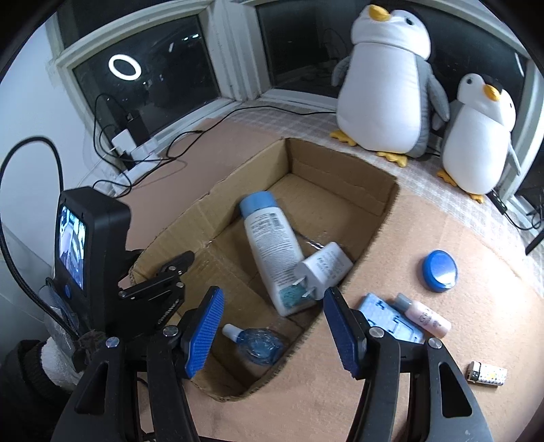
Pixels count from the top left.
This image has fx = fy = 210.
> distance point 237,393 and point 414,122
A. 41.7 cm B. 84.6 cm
A
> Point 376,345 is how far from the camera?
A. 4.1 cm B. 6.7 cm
B
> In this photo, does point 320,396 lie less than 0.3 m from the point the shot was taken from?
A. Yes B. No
A
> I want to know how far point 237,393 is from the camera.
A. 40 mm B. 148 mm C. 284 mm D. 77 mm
B
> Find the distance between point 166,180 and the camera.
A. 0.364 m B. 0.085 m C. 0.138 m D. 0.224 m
A
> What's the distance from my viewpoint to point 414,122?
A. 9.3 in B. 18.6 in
A
